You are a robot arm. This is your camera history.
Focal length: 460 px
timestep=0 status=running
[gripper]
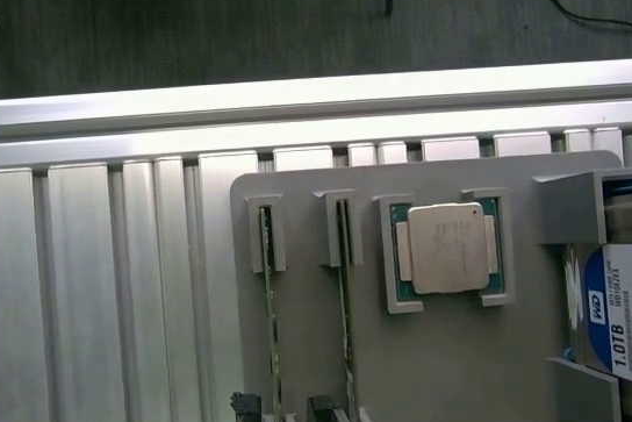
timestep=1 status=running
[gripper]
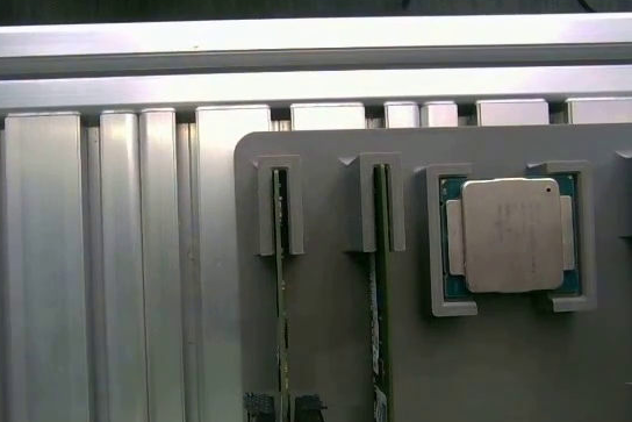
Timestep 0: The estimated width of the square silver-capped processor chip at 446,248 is 3.9 cm.
